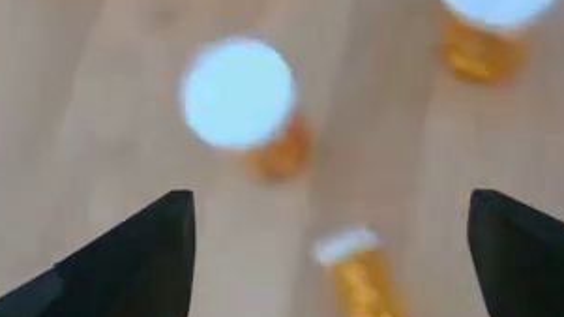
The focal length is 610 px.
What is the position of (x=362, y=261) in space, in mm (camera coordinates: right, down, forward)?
(33, 42, 253)

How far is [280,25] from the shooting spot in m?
0.312

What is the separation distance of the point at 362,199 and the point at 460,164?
0.046m

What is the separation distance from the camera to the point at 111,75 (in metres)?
0.324

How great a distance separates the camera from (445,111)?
0.282 meters

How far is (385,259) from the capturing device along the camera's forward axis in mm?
267

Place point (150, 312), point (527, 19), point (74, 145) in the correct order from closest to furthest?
point (150, 312), point (527, 19), point (74, 145)

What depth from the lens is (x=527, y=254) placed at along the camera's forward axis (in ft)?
0.285

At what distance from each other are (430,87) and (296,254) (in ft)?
0.328

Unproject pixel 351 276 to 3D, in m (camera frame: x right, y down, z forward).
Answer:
(0.028, 0.048, 0.251)

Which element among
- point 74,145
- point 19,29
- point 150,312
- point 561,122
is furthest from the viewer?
point 19,29

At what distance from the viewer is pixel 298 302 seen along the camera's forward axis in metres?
0.270

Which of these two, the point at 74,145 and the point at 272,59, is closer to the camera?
the point at 272,59

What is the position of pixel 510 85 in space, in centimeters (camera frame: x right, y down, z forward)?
(10.6, -3.4, 27.9)

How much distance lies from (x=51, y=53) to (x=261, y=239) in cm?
16.3

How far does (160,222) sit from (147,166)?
21.8cm

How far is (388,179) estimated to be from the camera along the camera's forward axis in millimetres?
278

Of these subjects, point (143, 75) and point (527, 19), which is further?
point (143, 75)

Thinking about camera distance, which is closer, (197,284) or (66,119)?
(197,284)

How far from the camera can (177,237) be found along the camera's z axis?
0.306 ft

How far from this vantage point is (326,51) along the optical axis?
0.302 m

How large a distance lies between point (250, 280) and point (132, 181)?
0.259ft

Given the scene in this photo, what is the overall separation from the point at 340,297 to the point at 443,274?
4.5 cm
